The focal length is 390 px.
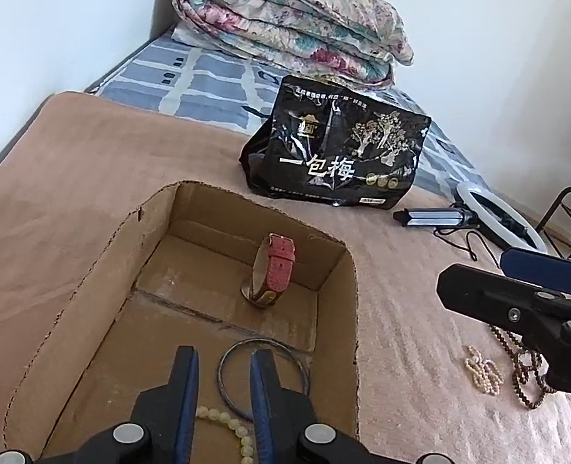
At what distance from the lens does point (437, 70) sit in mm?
1601

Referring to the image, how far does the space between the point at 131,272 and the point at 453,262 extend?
44.6cm

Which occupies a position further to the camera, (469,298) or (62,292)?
(62,292)

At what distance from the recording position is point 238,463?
8.21 inches

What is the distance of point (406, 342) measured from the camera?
363 mm

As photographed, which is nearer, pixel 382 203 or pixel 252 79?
pixel 382 203

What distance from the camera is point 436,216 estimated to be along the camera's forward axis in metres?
0.570

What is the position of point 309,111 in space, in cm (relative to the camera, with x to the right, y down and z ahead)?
(3.1, -14.0, 43.4)

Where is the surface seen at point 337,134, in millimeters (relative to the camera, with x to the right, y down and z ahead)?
(66, -119, 464)

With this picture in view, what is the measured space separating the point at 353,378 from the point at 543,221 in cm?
226.3

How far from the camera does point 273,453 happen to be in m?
0.072

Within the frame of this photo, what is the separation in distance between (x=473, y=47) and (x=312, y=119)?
1.581 meters

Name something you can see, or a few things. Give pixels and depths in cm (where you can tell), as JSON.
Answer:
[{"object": "dark bangle", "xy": [298, 362]}, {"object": "brown bead strand", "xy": [521, 368]}, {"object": "cream bead bracelet", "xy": [246, 449]}, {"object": "red-strapped watch", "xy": [274, 270], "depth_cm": 28.7}, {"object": "open cardboard box", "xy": [349, 304], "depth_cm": 28.9}]

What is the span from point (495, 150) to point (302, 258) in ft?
6.411

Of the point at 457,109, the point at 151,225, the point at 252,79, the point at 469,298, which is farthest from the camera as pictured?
the point at 457,109

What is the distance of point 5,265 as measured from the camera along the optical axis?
253 millimetres

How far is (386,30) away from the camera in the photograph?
40.15 inches

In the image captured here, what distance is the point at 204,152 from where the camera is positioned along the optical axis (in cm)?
49.8
